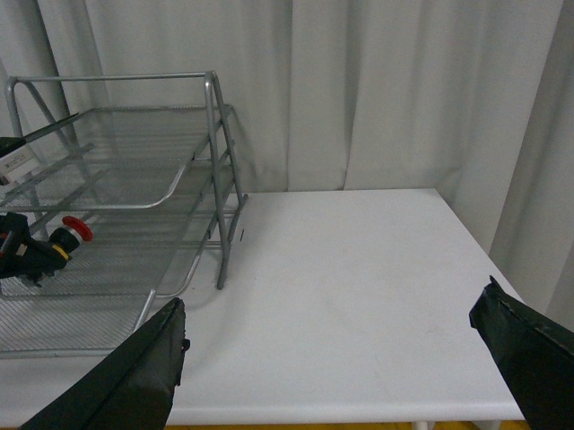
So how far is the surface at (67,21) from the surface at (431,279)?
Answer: approx. 695 mm
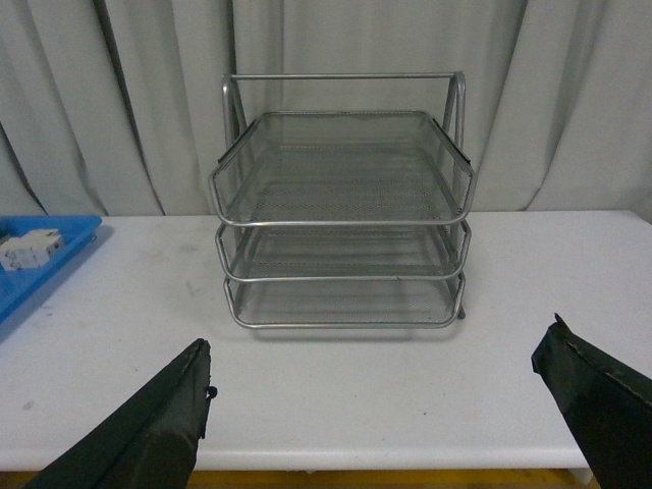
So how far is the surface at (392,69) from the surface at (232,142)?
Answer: approx. 269 mm
